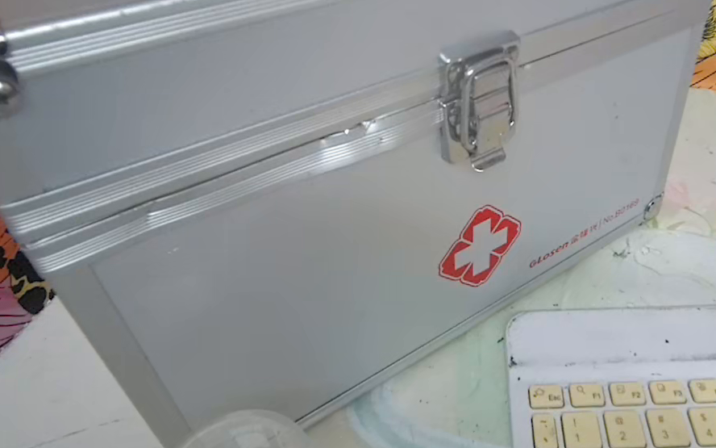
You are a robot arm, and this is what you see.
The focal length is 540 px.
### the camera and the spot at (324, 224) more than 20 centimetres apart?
No

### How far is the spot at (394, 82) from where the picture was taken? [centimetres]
Approximately 15.1 centimetres.

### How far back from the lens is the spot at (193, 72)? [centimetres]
It's roughly 13.0 centimetres from the lens.

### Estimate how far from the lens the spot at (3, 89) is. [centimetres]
Estimated at 12.1 centimetres.

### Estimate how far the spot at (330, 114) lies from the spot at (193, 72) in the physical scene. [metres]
Looks like 0.034 metres.

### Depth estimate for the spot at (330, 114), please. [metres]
About 0.148 metres.

